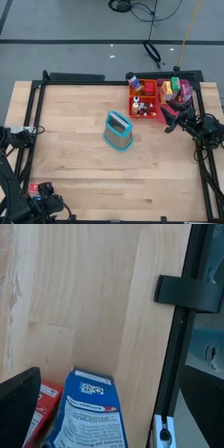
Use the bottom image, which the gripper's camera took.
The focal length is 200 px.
from the fingertips, is the blue box at (87, 417) under 6 centimetres away
yes
